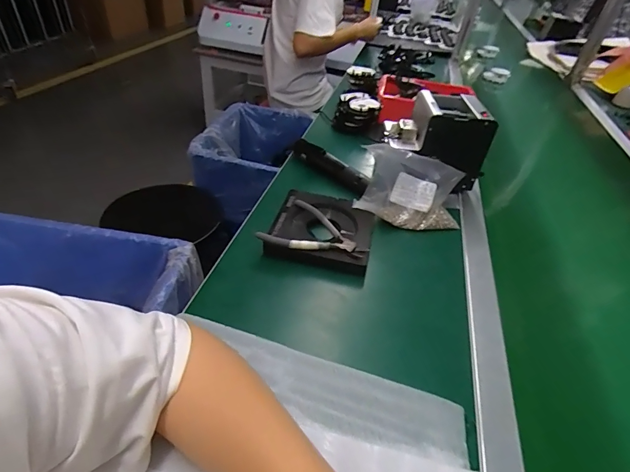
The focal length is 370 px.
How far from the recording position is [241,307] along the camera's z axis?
49.9 centimetres

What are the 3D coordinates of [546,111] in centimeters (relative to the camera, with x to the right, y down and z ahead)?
(93.3, -50.3, 147.2)

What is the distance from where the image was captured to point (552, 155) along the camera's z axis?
1451mm

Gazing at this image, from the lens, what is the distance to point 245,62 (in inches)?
73.51

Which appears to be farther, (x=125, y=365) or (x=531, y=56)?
(x=531, y=56)

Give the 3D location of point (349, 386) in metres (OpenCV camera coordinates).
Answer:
(0.036, 0.159, 0.386)

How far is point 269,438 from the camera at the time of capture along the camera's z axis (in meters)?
0.297

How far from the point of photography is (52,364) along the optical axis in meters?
0.220

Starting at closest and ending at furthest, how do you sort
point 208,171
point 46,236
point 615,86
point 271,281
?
point 271,281 → point 46,236 → point 208,171 → point 615,86

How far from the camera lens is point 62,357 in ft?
0.742

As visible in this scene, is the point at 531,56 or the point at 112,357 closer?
the point at 112,357

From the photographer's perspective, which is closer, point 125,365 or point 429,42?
point 125,365

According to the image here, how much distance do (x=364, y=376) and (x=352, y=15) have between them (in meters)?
1.998

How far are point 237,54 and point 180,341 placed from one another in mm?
1812

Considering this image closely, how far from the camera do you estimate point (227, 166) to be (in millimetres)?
1042

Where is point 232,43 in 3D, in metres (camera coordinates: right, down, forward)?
(-0.419, -0.979, 1.858)

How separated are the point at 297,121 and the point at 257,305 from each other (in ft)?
3.194

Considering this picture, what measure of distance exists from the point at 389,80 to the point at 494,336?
73.6cm

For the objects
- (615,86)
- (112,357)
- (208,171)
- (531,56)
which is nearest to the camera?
(112,357)

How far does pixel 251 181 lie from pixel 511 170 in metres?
1.163

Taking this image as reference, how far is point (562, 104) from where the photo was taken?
4.683 feet

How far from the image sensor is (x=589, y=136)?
1361 millimetres

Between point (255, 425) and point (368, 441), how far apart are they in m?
0.114
